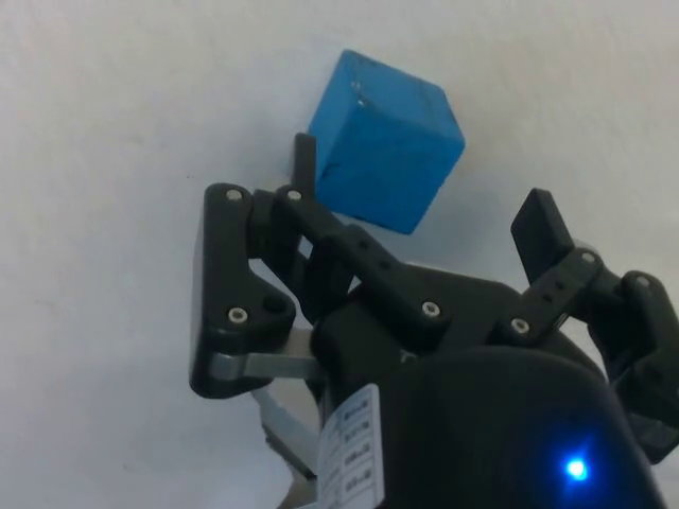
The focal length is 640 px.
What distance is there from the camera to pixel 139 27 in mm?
261

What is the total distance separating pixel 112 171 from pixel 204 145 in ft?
0.15

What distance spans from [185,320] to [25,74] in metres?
0.15

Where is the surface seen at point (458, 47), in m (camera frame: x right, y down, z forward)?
(0.050, -0.093, 0.276)

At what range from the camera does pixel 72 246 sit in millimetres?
330

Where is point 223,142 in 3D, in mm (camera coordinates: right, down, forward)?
(-54, -57, 297)

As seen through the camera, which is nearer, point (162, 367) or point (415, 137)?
point (415, 137)

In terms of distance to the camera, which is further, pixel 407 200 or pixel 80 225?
pixel 80 225

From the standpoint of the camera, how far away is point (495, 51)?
27.9 centimetres

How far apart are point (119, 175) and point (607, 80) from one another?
22.8 centimetres

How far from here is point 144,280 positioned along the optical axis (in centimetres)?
34.8

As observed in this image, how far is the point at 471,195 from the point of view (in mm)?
328

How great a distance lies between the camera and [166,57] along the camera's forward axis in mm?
270

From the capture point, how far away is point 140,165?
0.992 ft

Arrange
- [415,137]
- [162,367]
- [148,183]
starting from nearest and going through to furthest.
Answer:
1. [415,137]
2. [148,183]
3. [162,367]

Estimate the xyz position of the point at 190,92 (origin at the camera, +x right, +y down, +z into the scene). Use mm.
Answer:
(-65, -75, 280)

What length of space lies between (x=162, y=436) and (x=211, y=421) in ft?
0.12

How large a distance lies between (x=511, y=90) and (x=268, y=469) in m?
0.32

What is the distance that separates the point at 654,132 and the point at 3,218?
0.32m

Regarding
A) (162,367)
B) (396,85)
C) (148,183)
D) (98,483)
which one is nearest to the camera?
(396,85)

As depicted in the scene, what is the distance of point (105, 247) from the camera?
33.2cm

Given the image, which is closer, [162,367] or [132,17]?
[132,17]

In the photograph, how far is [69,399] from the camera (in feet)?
1.34
